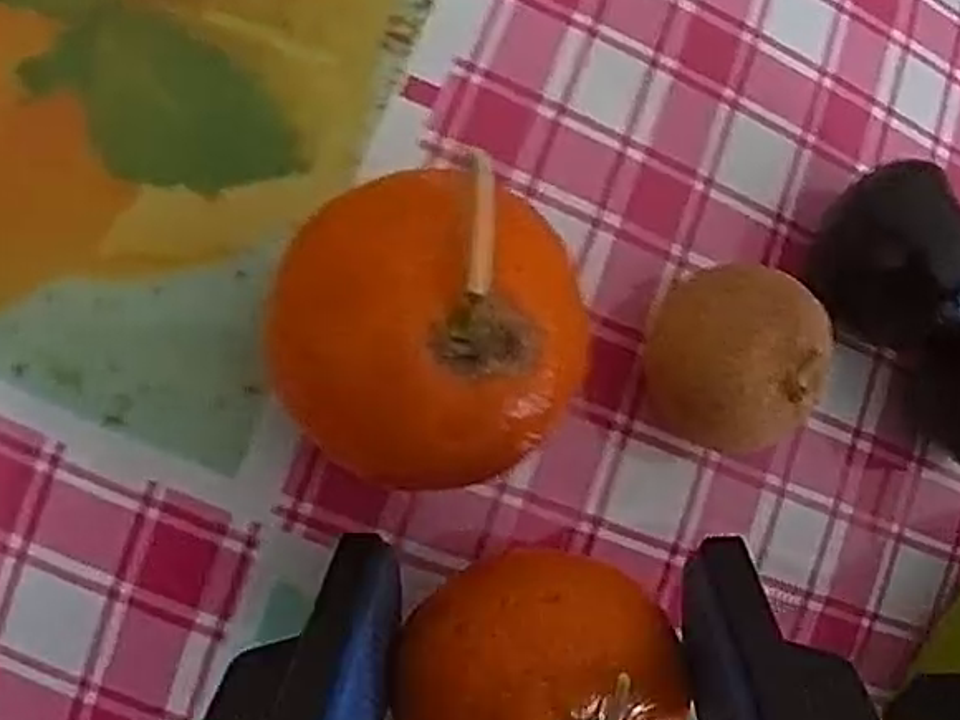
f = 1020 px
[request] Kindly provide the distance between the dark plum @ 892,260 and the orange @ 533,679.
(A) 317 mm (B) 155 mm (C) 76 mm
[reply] C
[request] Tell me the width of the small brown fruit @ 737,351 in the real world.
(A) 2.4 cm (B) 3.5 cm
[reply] A
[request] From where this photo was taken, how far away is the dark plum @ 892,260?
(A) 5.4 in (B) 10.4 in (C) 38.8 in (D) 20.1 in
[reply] A
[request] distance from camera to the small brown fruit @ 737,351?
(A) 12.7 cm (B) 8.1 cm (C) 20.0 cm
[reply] A
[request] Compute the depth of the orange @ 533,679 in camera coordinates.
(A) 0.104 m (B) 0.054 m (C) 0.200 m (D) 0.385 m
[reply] A
